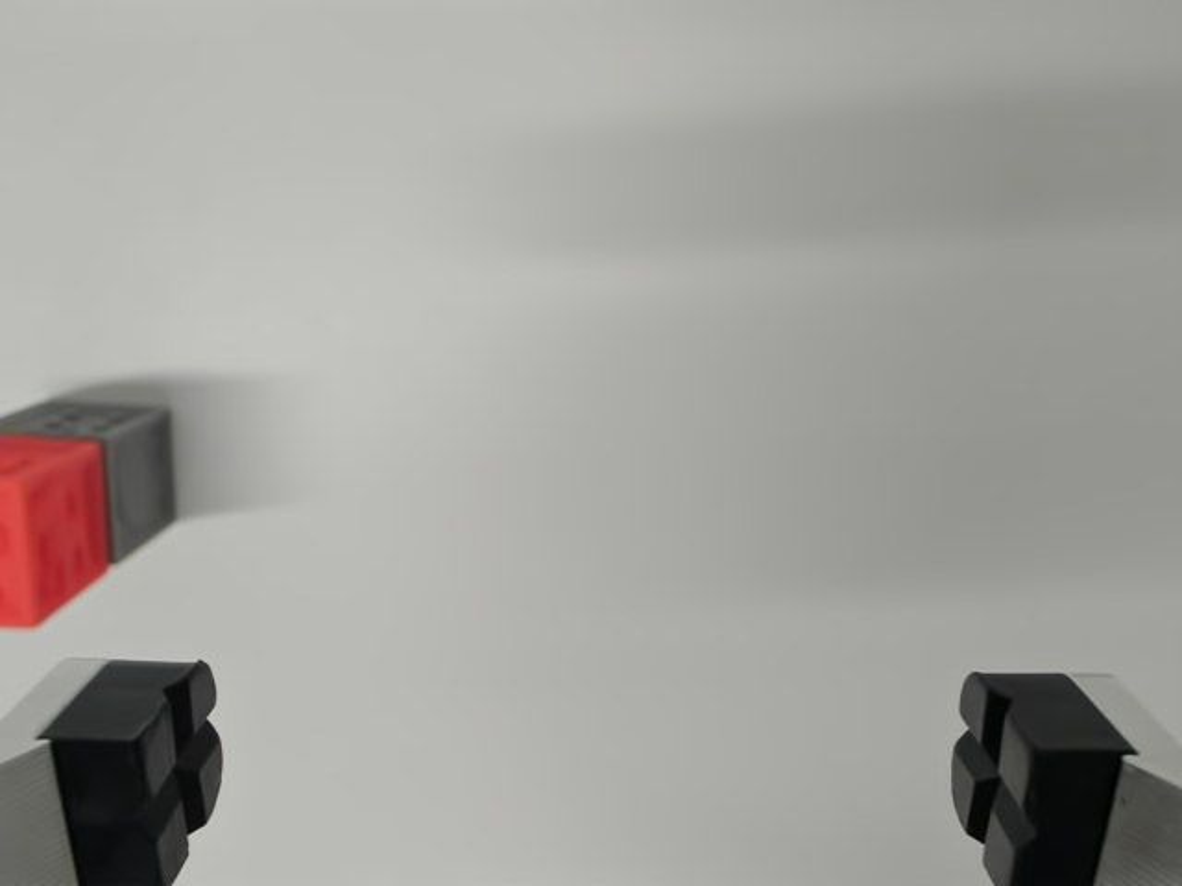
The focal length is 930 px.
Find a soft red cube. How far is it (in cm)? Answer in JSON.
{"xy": [50, 478], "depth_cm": 32.9}
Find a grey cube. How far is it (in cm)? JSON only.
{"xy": [133, 434], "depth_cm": 38.0}
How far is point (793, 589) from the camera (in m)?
0.426
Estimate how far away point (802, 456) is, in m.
0.411
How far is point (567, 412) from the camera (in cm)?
40.8
